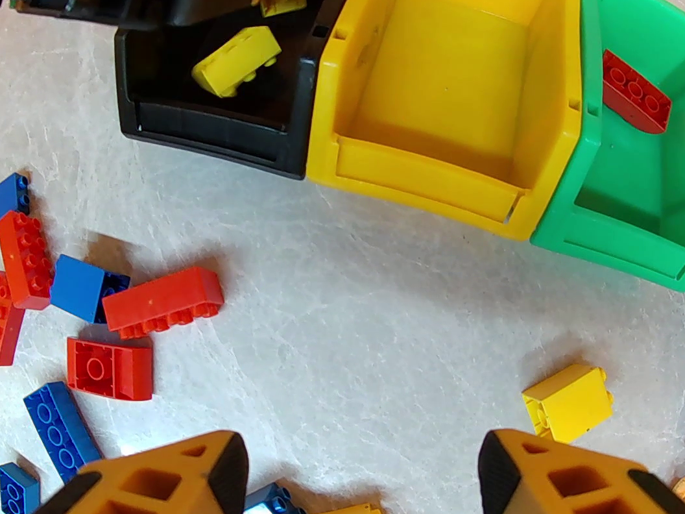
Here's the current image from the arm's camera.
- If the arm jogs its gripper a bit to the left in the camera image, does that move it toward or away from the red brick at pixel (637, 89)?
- Away from.
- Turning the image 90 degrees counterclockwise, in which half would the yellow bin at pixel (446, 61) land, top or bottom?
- Top.
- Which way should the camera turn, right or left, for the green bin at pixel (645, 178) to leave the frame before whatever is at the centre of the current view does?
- Left.
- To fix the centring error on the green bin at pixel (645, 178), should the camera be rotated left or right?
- Right.
